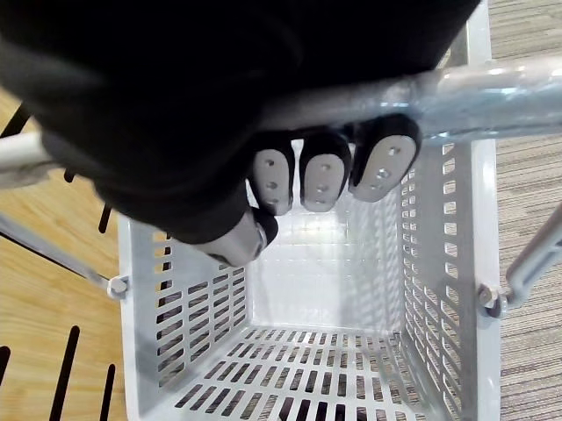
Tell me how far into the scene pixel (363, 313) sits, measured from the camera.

34.5 centimetres.

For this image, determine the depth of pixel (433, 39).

5.6 centimetres.

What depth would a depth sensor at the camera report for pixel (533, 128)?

6.9 centimetres.

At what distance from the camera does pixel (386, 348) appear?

29.8 centimetres.

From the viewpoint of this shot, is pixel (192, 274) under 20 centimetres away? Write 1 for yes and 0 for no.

0

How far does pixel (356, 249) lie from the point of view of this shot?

35.1 centimetres.

